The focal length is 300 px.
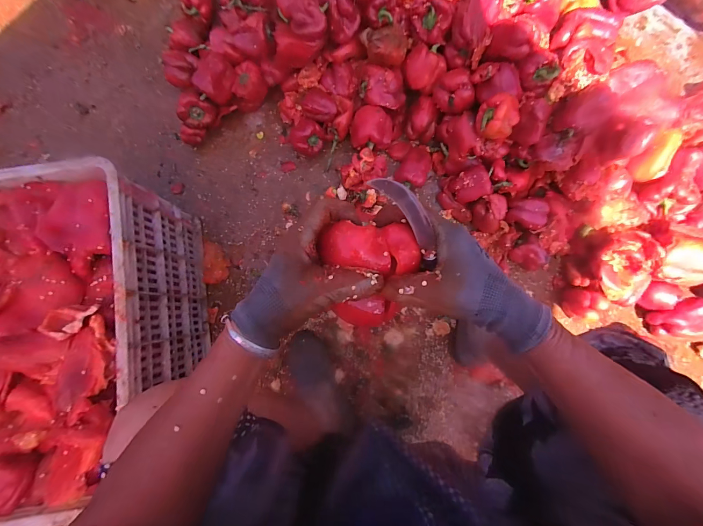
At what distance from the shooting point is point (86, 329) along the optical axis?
0.441m

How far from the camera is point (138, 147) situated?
31.53 inches

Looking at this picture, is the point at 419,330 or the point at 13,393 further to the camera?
the point at 419,330

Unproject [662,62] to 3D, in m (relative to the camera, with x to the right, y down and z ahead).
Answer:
(0.890, -0.574, 0.870)

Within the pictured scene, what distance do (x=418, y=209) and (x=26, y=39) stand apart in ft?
4.146

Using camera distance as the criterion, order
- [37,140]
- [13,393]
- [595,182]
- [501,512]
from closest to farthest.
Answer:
[501,512] < [13,393] < [595,182] < [37,140]

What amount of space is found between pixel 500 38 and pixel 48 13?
1207 mm

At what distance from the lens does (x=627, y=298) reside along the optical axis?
2.318 feet

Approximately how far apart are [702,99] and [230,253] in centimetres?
125.4

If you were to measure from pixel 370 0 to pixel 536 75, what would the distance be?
14.98 inches

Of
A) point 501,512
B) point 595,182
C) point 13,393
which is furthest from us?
point 595,182

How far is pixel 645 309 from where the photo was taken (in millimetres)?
735

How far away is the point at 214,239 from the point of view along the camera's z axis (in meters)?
0.758

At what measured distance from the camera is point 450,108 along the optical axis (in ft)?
2.261

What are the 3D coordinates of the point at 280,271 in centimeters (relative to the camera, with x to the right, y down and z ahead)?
(-6.2, 0.7, 26.6)

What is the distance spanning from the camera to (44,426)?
0.429 m

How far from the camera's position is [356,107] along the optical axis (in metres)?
0.767

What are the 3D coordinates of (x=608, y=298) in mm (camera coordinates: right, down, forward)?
(562, 78, 665)

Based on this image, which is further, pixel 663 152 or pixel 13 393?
pixel 663 152

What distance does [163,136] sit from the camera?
0.804 metres

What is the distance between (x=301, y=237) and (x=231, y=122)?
27.26 inches

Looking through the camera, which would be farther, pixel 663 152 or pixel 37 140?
pixel 37 140

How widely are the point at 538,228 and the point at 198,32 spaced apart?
3.215 ft
